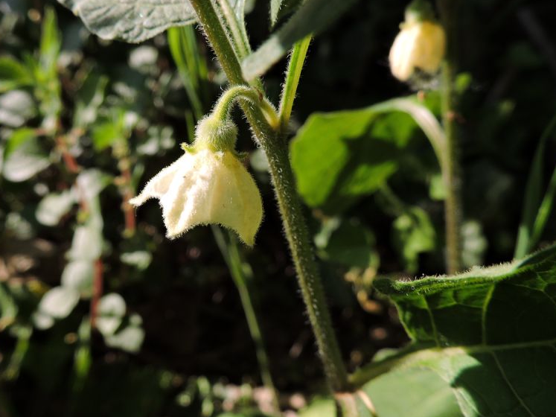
Input: Okay, the hairy green stem located at [277, 168] versus the small green leaflet located at [355, 150]: which one's closer to the camera?
Output: hairy green stem
Input: From the camera, how far is pixel [375, 20], in millimetres? A rough figure will do. Digits only.
Output: 288
Input: pixel [45, 244] vs the out-of-focus pale leaf located at [24, 156], which is further away
Output: pixel [45, 244]
Input: Kindly provide the distance between the hairy green stem located at [277, 168] and the out-of-focus pale leaf located at [24, 156]. [millimetres] A rough figure will do. Digits only.
Output: 109
Input: Say which is more distant from the camera: pixel [155, 365] or pixel [475, 389].
Output: pixel [155, 365]
Input: In three-dimensional space, how far apart are the small green leaflet located at [355, 150] and pixel [375, 20], in millimetres? A rough figure will do. Digits only.
Output: 59
